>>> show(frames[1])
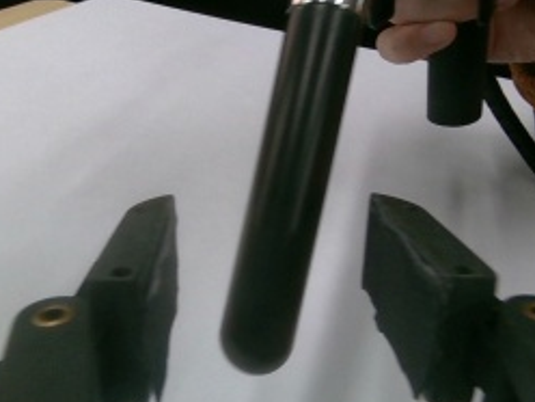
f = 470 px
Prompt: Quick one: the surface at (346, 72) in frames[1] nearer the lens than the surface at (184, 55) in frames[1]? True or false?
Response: True.

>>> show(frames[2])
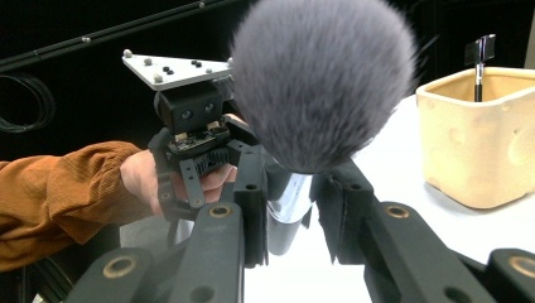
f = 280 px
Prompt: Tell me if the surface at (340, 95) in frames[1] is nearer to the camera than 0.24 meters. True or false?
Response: True.

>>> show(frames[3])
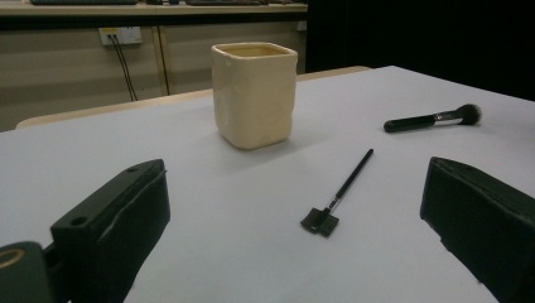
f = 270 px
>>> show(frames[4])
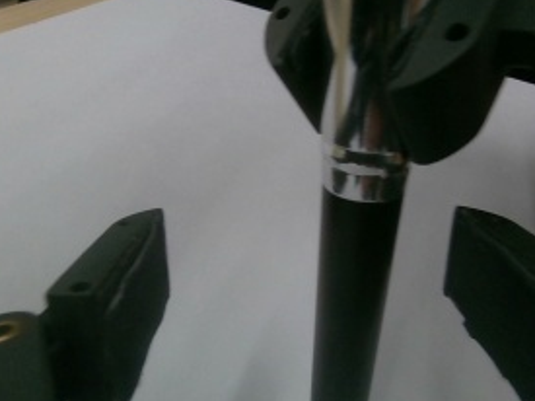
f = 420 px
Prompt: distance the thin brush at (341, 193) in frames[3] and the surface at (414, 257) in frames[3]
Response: About 0.080 meters.

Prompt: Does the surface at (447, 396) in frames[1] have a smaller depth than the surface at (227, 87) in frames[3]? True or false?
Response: True.

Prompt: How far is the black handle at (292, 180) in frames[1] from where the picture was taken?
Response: About 0.095 meters.

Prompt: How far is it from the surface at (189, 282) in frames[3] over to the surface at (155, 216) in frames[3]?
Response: About 0.124 meters.

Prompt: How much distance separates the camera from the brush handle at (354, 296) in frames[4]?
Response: About 0.094 meters.

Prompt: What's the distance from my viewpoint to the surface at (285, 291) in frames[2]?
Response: About 0.238 meters.

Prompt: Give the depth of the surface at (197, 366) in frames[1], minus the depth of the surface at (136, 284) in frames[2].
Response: 0.136 meters.

